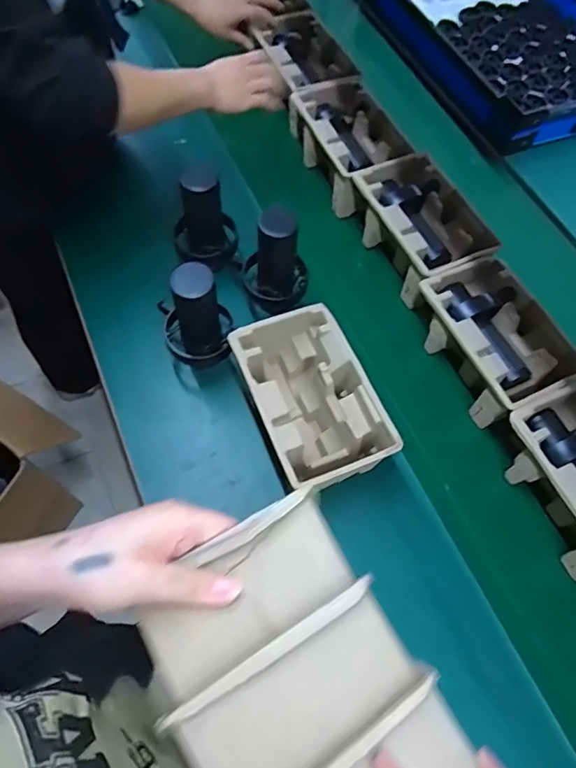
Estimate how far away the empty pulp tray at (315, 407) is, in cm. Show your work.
Endpoints: (283, 313), (353, 476)
Physical span ≈ 23.5 cm
Apparent span = √((353 - 283)² + (476 - 313)²) = 177 px
Focal length ≈ 500 px
Depth = focal length · physical span / apparent span = 500 · 23.5 / 177 = 66.4 cm
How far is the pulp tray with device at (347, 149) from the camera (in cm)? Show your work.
Endpoints: (356, 77), (340, 218)
Physical span ≈ 25.5 cm
Apparent span = √((356 - 340)² + (218 - 77)²) = 142 px
Depth = focal length · physical span / apparent span = 500 · 25.5 / 142 = 89.8 cm
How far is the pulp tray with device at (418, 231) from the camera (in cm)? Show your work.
Endpoints: (379, 166), (450, 268)
Physical span ≈ 20.4 cm
Apparent span = √((450 - 379)² + (268 - 166)²) = 124 px
Depth = focal length · physical span / apparent span = 500 · 20.4 / 124 = 82.3 cm
